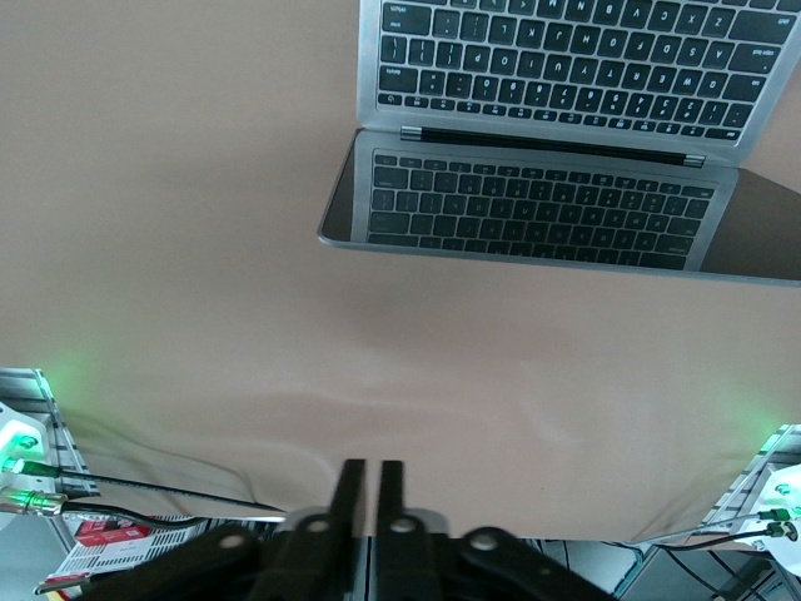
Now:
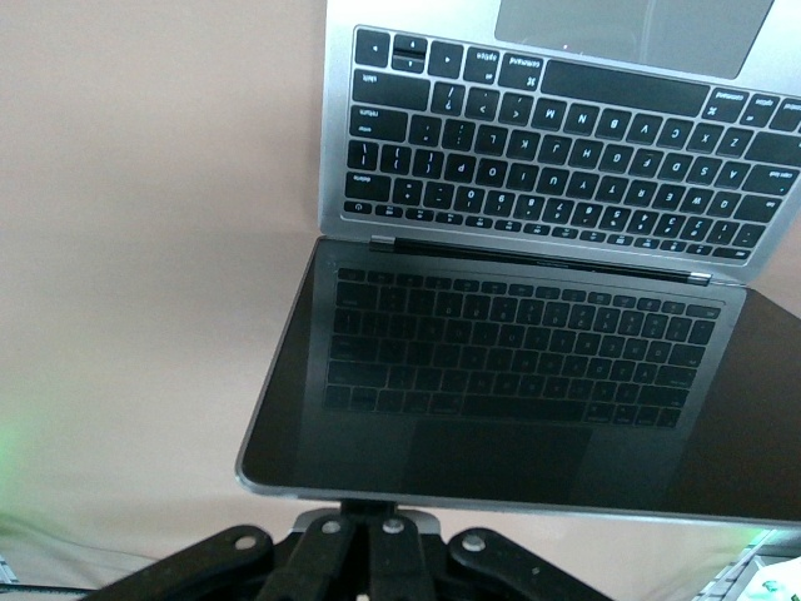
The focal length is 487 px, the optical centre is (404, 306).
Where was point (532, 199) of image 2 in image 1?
[540, 86]
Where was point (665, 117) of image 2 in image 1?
[654, 0]
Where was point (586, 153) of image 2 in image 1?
[585, 39]
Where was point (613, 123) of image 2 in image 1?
[608, 8]
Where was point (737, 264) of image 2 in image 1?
[728, 145]
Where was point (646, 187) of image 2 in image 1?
[640, 70]
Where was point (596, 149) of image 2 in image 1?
[594, 35]
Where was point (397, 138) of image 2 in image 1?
[422, 32]
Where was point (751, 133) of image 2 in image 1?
[733, 12]
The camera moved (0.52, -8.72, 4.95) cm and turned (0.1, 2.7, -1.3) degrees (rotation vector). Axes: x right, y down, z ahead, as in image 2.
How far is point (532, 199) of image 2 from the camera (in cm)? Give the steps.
Match in image 1: (540, 86)
Lens distortion: small
Without the rotation = (540, 86) rotated by (-0.1, -2.7, 1.3) degrees = (520, 93)
Parallax in y = 93 - 199 = -106 px
Pixels from centre = 93 - 306 = -213 px
Depth = (focal length * move down - pixels from centre * move ahead) / parallax = (487 * (-8.72) - (-213) * 4.95) / (-106) = (-4246.64 - (-1054.35)) / (-106) = -3192.29 / (-106) = 30.1 cm
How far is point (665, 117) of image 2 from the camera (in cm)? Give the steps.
Match in image 1: (654, 0)
Lens distortion: small
Without the rotation = (654, 0) rotated by (-0.1, -2.7, 1.3) degrees = (632, 14)
Parallax in y = 14 - 117 = -103 px
Pixels from centre = 14 - 306 = -292 px
Depth = (focal length * move down - pixels from centre * move ahead) / parallax = (487 * (-8.72) - (-292) * 4.95) / (-103) = (-4246.64 - (-1445.4)) / (-103) = -2801.24 / (-103) = 27.2 cm
